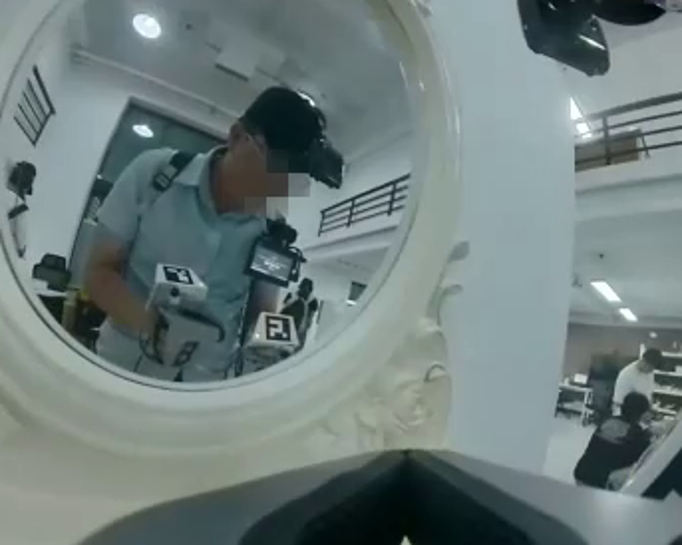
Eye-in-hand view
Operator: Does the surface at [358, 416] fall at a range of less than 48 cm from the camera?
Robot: Yep
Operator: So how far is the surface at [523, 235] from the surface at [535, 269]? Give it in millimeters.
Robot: 96 mm
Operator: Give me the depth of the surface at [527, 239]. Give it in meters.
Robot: 0.564 m
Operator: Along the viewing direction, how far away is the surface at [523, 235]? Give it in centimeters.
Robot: 55.5 cm
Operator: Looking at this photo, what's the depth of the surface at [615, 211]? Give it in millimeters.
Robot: 1962 mm
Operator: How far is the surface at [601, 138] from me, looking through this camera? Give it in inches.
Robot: 90.6 in
